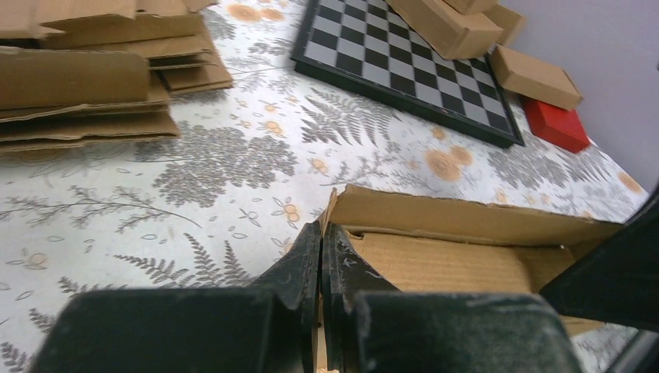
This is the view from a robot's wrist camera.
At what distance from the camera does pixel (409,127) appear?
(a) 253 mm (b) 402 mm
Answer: (b)
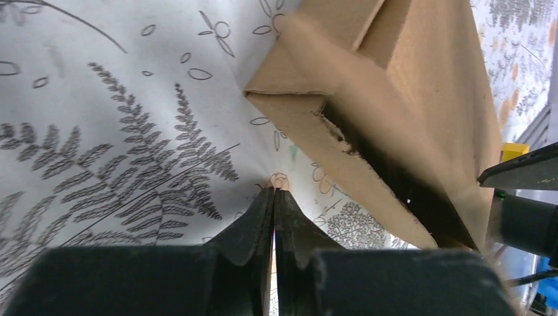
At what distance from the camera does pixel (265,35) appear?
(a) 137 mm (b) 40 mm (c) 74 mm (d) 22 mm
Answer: (a)
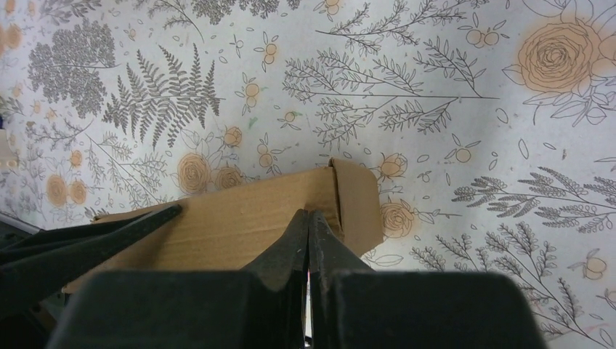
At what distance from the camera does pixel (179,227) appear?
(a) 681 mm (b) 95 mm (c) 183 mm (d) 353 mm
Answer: (c)
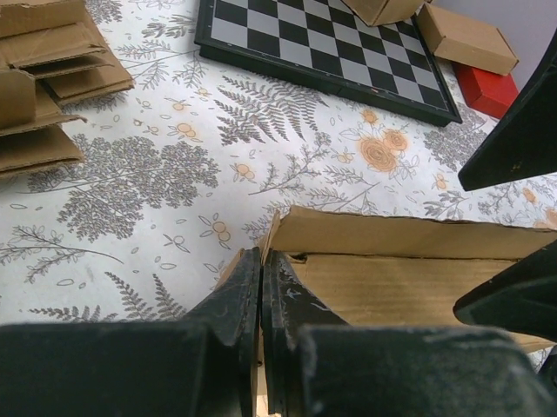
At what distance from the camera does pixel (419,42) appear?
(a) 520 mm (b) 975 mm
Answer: (a)
